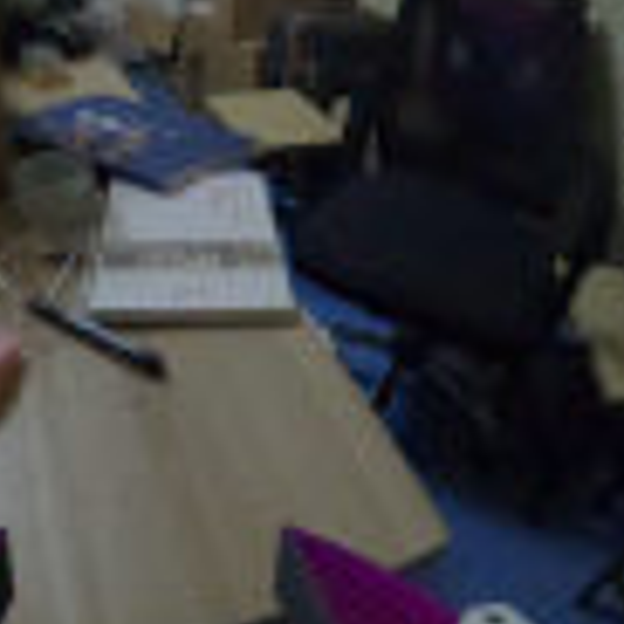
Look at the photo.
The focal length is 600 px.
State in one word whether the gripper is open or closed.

Unclear

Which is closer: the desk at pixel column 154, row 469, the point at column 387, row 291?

the desk at pixel column 154, row 469

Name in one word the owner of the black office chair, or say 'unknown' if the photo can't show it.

Unknown

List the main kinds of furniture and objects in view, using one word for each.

Table, chair, books, pen, cup, boxes

